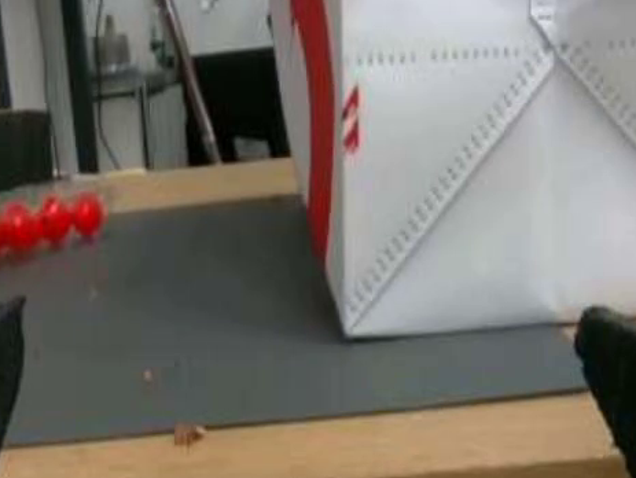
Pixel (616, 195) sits 0.28 m from the camera.
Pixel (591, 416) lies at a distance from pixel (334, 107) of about 0.13 m.
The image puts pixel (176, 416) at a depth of 0.22 m.
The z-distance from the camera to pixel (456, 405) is 0.22 m.
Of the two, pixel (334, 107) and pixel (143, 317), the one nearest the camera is pixel (334, 107).
